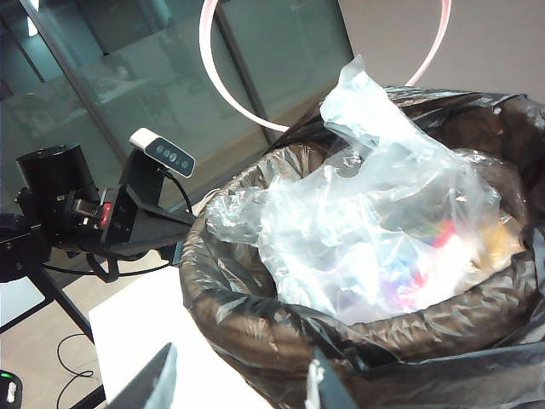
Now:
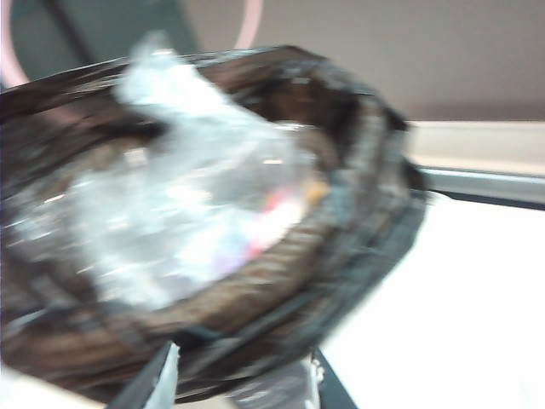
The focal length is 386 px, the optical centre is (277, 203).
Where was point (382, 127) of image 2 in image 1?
out of view
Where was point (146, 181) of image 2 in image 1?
[330, 196]
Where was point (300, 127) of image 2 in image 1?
[484, 158]
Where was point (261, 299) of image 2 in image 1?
[441, 347]
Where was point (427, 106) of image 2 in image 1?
out of view
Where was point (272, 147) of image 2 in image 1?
[456, 182]
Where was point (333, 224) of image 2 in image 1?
[532, 289]
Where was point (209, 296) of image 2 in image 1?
[390, 329]
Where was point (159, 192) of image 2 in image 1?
[339, 209]
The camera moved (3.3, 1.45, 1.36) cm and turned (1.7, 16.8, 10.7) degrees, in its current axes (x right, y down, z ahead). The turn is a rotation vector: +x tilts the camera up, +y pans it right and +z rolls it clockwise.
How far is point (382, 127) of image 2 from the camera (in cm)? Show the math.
Same point in image 1: out of view, so can't triangulate
Depth by eye ≈ 20.6 cm
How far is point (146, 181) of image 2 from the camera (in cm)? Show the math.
Same point in image 1: (330, 196)
Lens distortion: small
Without the rotation = (330, 196) rotated by (-1.7, -16.8, -10.7) degrees = (215, 208)
Shift in x = 215 - 146 = 69 px
Pixels from centre = 215 - 277 = -62 px
Depth = (focal length * move right - pixels from centre * move ahead) / shift = (386 * 3.3 - (-62) * 1.36) / 69 = (1273.8 - (-84.32)) / 69 = 1358.12 / 69 = 19.7 cm
